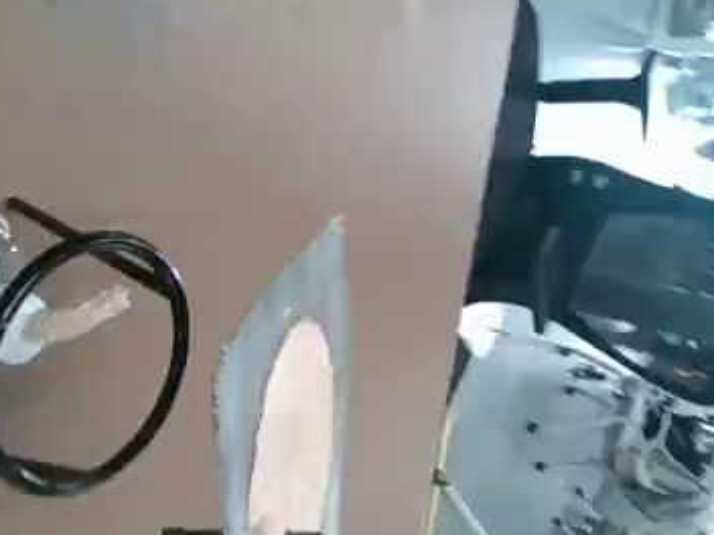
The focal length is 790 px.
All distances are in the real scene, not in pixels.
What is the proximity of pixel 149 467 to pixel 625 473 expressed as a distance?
12.563 feet

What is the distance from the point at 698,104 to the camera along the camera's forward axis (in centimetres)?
508.2

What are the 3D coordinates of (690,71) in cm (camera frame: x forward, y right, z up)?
(492.3, 197.0, 115.4)

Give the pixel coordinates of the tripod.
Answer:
(167,373)

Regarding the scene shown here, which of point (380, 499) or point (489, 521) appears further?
point (489, 521)

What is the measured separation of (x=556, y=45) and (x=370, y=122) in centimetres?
273.6

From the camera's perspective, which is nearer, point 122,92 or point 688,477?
point 122,92

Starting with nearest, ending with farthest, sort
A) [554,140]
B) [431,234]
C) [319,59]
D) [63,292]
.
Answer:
[63,292] → [319,59] → [431,234] → [554,140]

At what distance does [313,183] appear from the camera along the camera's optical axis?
0.531 m

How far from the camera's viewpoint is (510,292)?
57.35 inches

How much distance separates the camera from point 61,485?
225mm

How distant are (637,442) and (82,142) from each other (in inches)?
153.07

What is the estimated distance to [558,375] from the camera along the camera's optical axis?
426.3cm

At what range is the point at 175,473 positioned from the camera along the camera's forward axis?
0.468m

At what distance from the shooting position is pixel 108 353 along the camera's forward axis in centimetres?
40.0

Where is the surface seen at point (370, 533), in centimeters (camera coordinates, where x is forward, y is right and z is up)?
(74.1, 1.2, -25.7)

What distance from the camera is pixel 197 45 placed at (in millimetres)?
411

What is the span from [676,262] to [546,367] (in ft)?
7.879
